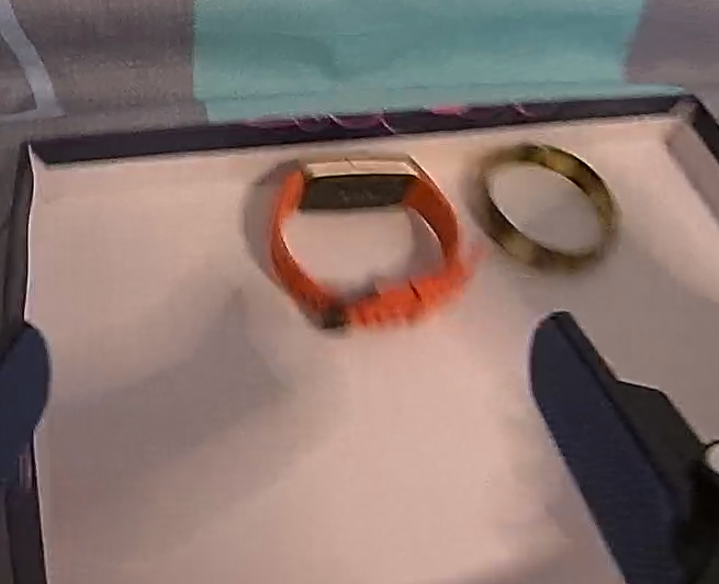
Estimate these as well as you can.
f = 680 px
Guess how far pixel (86,553) is from the lens. I need it in m.
0.17 m
Which is farther out, pixel (547,390) or pixel (550,464)?
Pixel (550,464)
depth from camera for pixel (380,158)
I need it in m.
0.24 m
Checking: how far is pixel (561,19) from my camera right now (m)?
0.33 m
Check: pixel (87,494) nearer than 0.09 m to camera? (Y/N)
N
How far is pixel (198,359) from me, looking through this camera (m)?
0.21 m
What distance separates pixel (550,464) from pixel (380,158) (m)?
0.12 m
